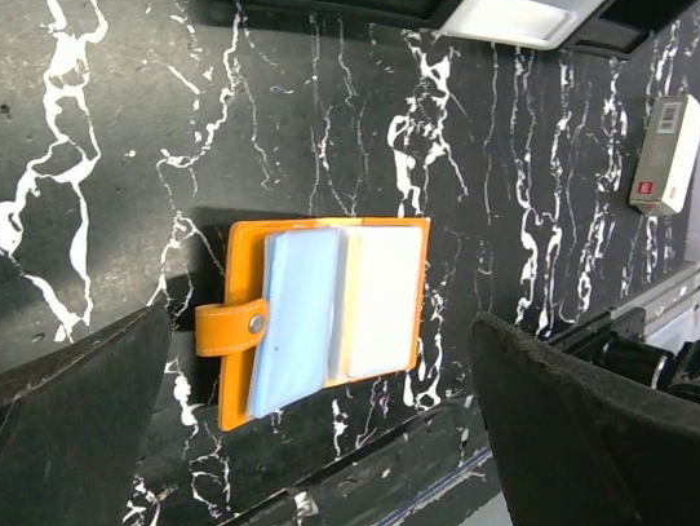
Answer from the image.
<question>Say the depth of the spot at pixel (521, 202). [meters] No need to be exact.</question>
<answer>The camera is 0.42 meters from the spot at pixel (521, 202).</answer>
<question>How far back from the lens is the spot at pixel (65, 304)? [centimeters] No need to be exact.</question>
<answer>About 21 centimeters.</answer>
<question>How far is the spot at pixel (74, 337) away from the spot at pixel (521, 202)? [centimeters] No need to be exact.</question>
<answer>About 34 centimeters.</answer>
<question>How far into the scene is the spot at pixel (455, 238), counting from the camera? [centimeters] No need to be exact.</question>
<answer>The depth is 37 centimeters.</answer>
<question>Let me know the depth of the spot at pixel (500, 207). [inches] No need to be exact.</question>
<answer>16 inches from the camera.</answer>
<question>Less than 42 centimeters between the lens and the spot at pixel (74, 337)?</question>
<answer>yes</answer>
